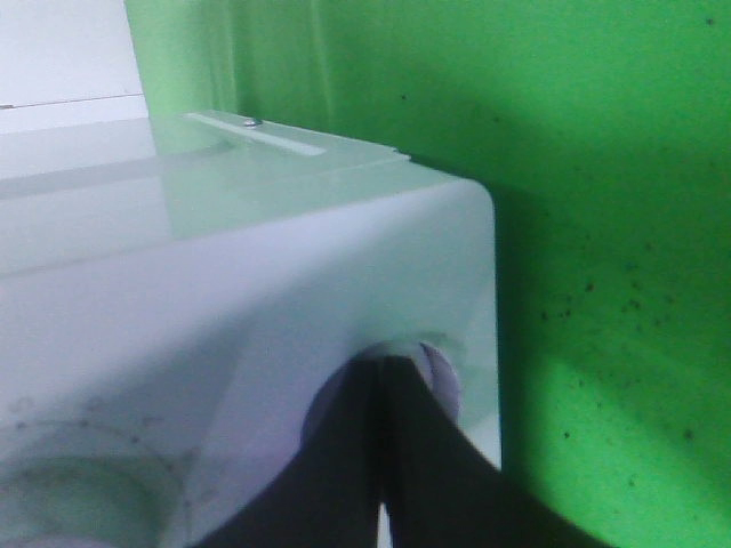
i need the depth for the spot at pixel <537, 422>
14.1 cm.
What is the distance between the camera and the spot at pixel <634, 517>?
11.8 cm.
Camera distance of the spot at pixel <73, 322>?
8.6 cm.
